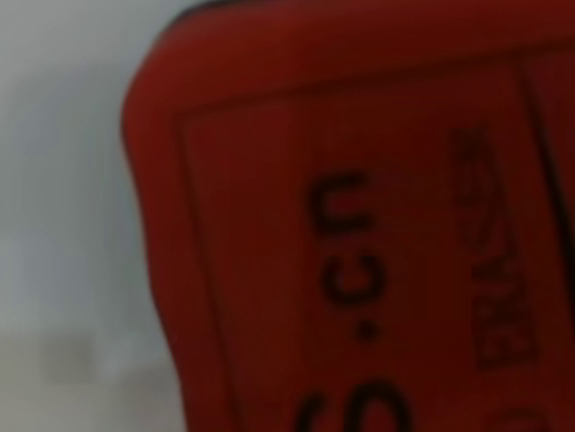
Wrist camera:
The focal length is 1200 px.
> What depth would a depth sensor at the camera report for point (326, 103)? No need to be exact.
5 inches.
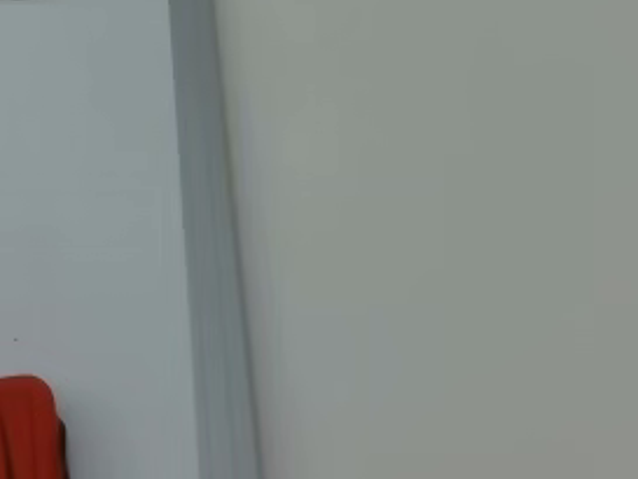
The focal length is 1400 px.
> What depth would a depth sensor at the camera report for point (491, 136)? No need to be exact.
20 inches.
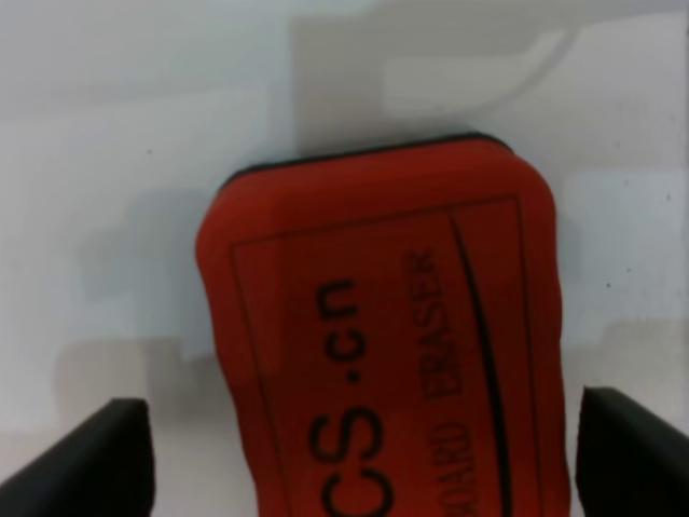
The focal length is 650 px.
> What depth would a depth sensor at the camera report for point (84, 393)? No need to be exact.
5 inches.
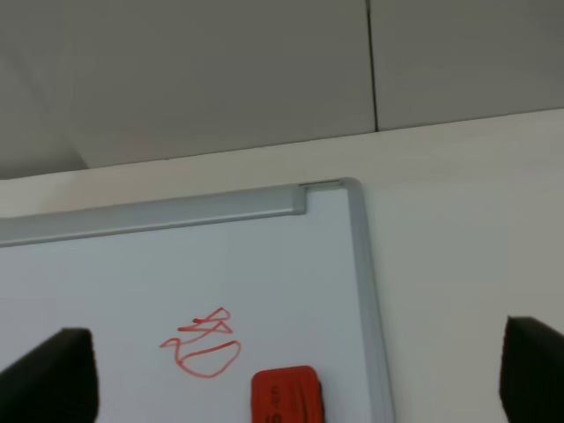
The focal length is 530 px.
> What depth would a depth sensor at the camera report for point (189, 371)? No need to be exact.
19 inches.
